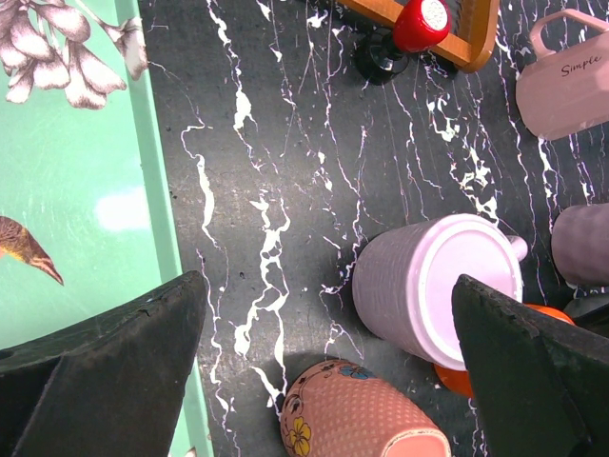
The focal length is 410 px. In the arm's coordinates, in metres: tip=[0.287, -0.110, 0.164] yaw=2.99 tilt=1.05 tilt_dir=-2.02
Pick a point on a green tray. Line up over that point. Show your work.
Green tray: pixel (49, 133)
Spot straight below the gripper: (230, 276)
Offset right in the picture ≈ -0.110 m
Offset up in the picture ≈ 0.082 m
Picture right, in the arm's axes = (cos(yaw), sin(yaw)) = (cos(2.99), sin(2.99)) = (-0.989, 0.151)
Picture up, in the arm's axes = (-sin(yaw), cos(yaw)) = (-0.151, -0.989)
Move = offset right · picture right + offset up · picture up = -0.110 · (-0.989, 0.151) + 0.082 · (-0.151, -0.989) = (0.096, -0.098) m
Target = tip + move = (0.287, -0.110) + (0.096, -0.098) = (0.383, -0.208) m
Distance to move = √(0.096² + (-0.098)²) = 0.137 m
Lined up to begin with (within 0.02 m)? 0.137 ≥ 0.02, so no
